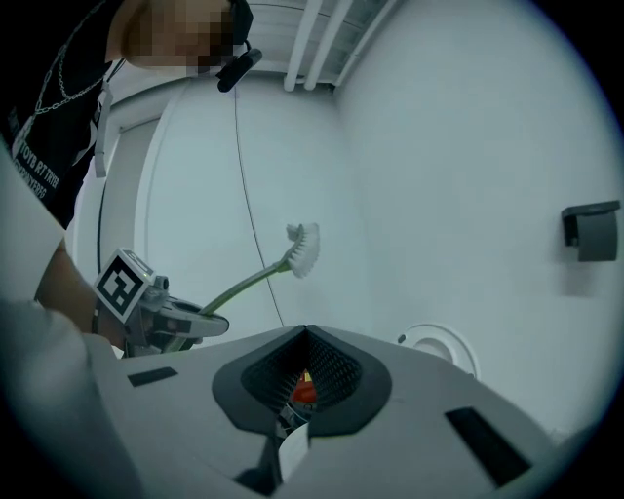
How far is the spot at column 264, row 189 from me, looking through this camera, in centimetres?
Looks like 82.0 cm.
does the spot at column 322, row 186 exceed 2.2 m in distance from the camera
no
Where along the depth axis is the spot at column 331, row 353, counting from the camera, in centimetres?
Looks like 7.5 cm.
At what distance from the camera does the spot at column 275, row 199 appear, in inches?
I'd estimate 32.9 in.
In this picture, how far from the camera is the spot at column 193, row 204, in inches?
Depth: 27.4 in.
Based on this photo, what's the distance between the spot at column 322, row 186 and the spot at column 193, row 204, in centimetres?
Best guess: 80.0 cm.
